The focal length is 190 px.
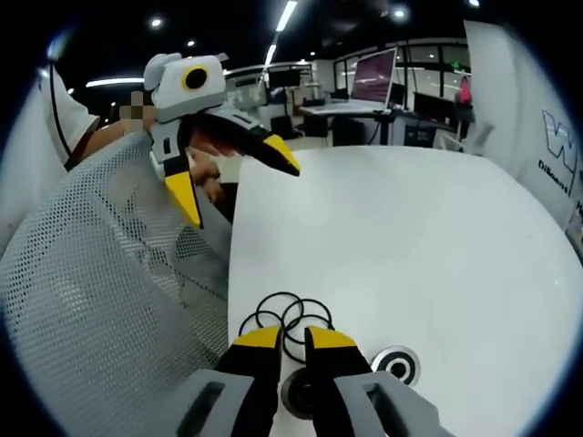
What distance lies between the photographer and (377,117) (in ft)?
1.817

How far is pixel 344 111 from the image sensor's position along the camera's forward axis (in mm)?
499

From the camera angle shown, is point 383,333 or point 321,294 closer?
point 383,333

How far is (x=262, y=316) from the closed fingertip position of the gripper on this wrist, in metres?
0.052

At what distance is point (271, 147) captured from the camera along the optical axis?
0.562 feet

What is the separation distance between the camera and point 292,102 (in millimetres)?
3494

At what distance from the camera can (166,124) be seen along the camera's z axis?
0.141 metres

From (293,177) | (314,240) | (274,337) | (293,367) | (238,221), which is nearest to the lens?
(274,337)

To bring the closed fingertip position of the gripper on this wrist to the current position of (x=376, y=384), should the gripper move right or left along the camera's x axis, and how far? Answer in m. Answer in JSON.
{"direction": "right", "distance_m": 0.025}

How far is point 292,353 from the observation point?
134 mm

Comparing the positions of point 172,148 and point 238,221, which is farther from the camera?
point 238,221

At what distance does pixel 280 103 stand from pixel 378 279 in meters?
4.130

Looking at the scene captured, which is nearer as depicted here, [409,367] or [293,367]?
[409,367]

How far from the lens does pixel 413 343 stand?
0.124 metres

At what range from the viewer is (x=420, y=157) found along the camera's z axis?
46.4cm

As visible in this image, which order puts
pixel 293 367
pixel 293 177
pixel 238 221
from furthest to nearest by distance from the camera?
1. pixel 293 177
2. pixel 238 221
3. pixel 293 367

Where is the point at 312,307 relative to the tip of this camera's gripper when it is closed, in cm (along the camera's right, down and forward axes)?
(1.3, 0.8, 4.1)

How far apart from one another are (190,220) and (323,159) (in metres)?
0.379

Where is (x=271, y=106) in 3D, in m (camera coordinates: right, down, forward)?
(-0.452, -2.561, 3.353)

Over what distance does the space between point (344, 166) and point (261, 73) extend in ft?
18.212

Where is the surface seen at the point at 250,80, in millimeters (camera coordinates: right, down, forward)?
(-1206, -4130, 4022)

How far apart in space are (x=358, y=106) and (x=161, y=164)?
2.196 ft

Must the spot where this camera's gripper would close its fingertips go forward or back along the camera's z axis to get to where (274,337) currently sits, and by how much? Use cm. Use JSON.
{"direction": "back", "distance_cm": 3.6}

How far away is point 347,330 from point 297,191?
0.780 feet

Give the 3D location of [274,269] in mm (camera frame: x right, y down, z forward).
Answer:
(-21, 41, 204)

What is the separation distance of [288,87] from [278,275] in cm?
407.8

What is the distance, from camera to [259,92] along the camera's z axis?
412.7 cm
